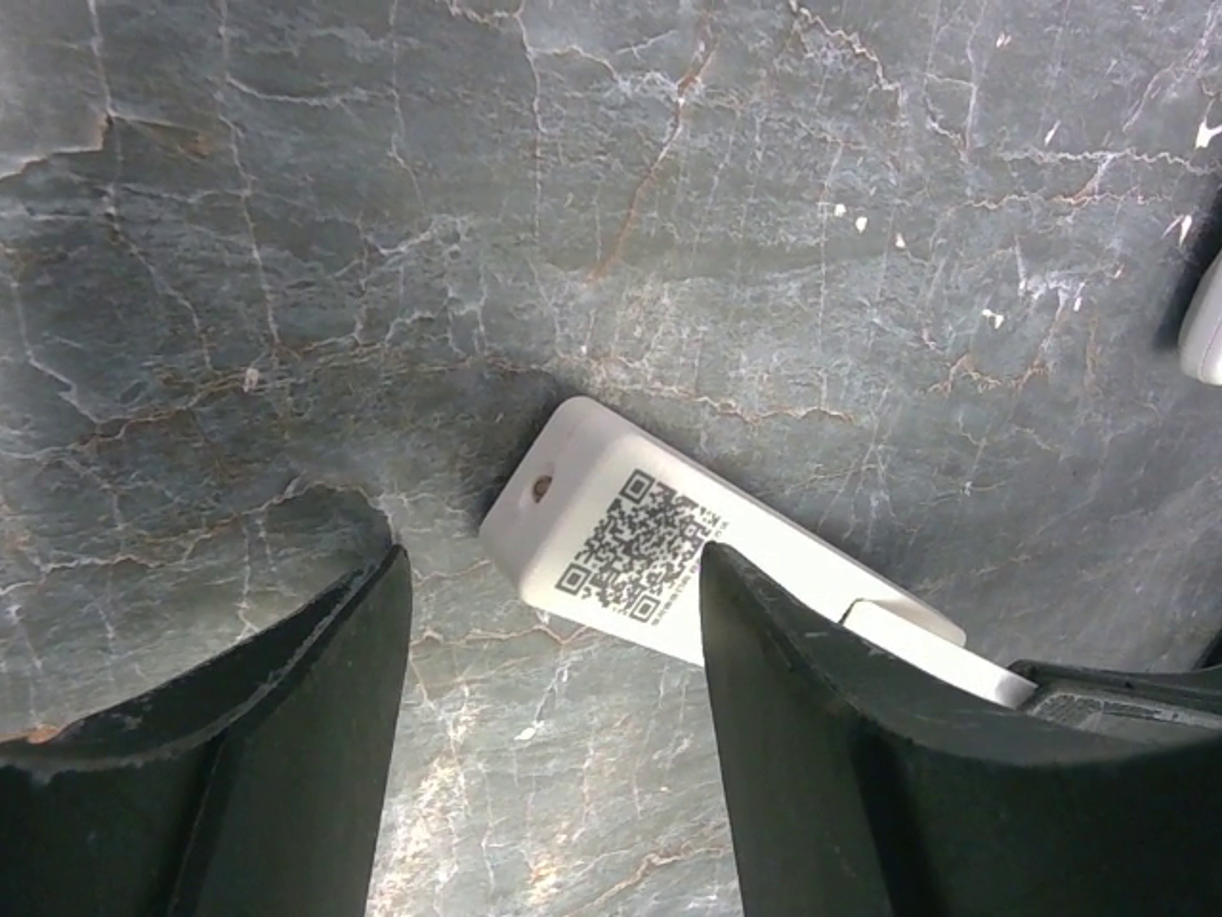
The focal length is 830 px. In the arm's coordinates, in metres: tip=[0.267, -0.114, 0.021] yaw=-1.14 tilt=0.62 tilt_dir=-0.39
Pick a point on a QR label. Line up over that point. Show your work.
QR label: at (631, 568)
Going straight down, the gripper lands at: (552, 564)
Offset right in the image ≈ 0.015 m
Offset up in the image ≈ -0.004 m
Image right, in the arm's axes = (cos(yaw), sin(yaw)) = (cos(-1.14), sin(-1.14)) = (0.418, -0.909)
Image up, in the arm's axes = (-sin(yaw), cos(yaw)) = (0.909, 0.418)
Move = offset right × image right + offset up × image up = 0.015 × (0.418, -0.909) + (-0.004) × (0.909, 0.418) = (0.003, -0.015) m
New position = tip + move = (0.267, -0.114) + (0.003, -0.015) = (0.270, -0.129) m
Length of the move = √(0.003² + (-0.015)²) = 0.015 m
Lined up to begin with (within 0.02 m)? 0.015 < 0.02, so yes
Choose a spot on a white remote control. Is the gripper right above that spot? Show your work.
White remote control: at (608, 511)
Going straight down, the gripper lands at: (552, 564)
Offset right in the image ≈ 0.010 m
Offset up in the image ≈ 0.010 m
Image right, in the arm's axes = (cos(yaw), sin(yaw)) = (cos(-1.14), sin(-1.14)) = (0.418, -0.909)
Image up, in the arm's axes = (-sin(yaw), cos(yaw)) = (0.909, 0.418)
Move = offset right × image right + offset up × image up = 0.010 × (0.418, -0.909) + 0.010 × (0.909, 0.418) = (0.013, -0.005) m
New position = tip + move = (0.267, -0.114) + (0.013, -0.005) = (0.280, -0.119) m
Length of the move = √(0.013² + (-0.005)²) = 0.014 m
Lined up (within 0.02 m)? 0.014 < 0.02, so yes
